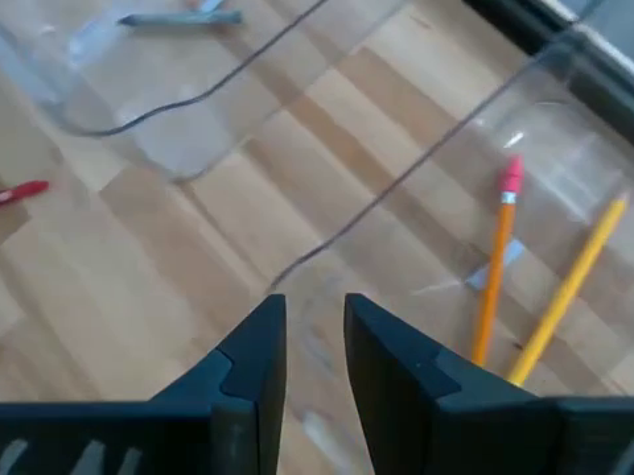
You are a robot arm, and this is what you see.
(1) Sideways move to line up with the yellow pencil @ (609,219), please. Answer in a sentence.
Solution: Centering the tool tip on the yellow pencil @ (609,219) calls for a sideways translation of 19.2 centimeters to the right.
(2) Distance from the jaw tips to the yellow pencil @ (609,219) along the approach axis? Answer in a sentence.
Solution: The approach depth from the fingertips to the yellow pencil @ (609,219) is about 15.4 centimeters.
(3) What's the lateral misalignment of the orange pencil @ (513,177) relative to the jaws? Answer in a sentence.
Solution: In the left-right direction, the orange pencil @ (513,177) is displaced from the claw by 13.2 centimeters to the right.
(4) How much does the wrist need to advance for the fingertips to be even with the orange pencil @ (513,177)? Answer in a sentence.
Solution: Looking down the gripper's axis, the fingertips are behind the orange pencil @ (513,177) by 16.4 centimeters.
